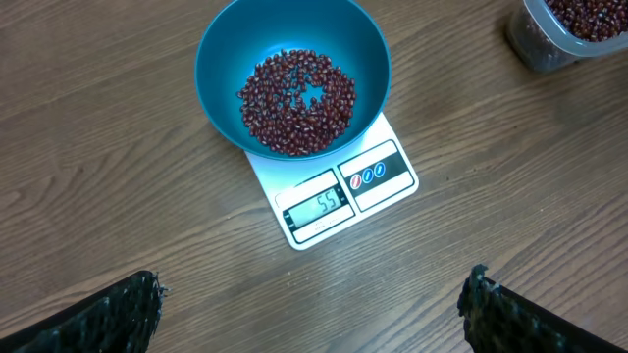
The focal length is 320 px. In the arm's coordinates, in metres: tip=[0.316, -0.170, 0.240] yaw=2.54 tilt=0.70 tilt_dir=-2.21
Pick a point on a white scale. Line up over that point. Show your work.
White scale: at (330, 190)
Spot straight below the gripper: (307, 266)
Offset right in the image ≈ 0.022 m
Offset up in the image ≈ 0.077 m
Image right, in the arm's axes = (cos(yaw), sin(yaw)) = (cos(2.54), sin(2.54)) = (-0.824, 0.566)
Image up, in the arm's axes = (-sin(yaw), cos(yaw)) = (-0.566, -0.824)
Move = offset right × image right + offset up × image up = 0.022 × (-0.824, 0.566) + 0.077 × (-0.566, -0.824) = (-0.062, -0.051) m
Goal = tip + move = (0.316, -0.170) + (-0.062, -0.051) = (0.254, -0.221) m
Length of the move = √((-0.062)² + (-0.051)²) = 0.080 m
Lined up before moving (within 0.02 m)? 0.080 ≥ 0.02, so no
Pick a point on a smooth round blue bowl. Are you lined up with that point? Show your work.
Smooth round blue bowl: at (258, 27)
Spot straight below the gripper: (307, 266)
Offset right in the image ≈ -0.053 m
Offset up in the image ≈ 0.232 m
Image right, in the arm's axes = (cos(yaw), sin(yaw)) = (cos(2.54), sin(2.54)) = (-0.824, 0.566)
Image up, in the arm's axes = (-sin(yaw), cos(yaw)) = (-0.566, -0.824)
Move = offset right × image right + offset up × image up = -0.053 × (-0.824, 0.566) + 0.232 × (-0.566, -0.824) = (-0.088, -0.221) m
Goal = tip + move = (0.316, -0.170) + (-0.088, -0.221) = (0.228, -0.391) m
Length of the move = √((-0.088)² + (-0.221)²) = 0.238 m
Lined up (within 0.02 m)? 0.238 ≥ 0.02, so no
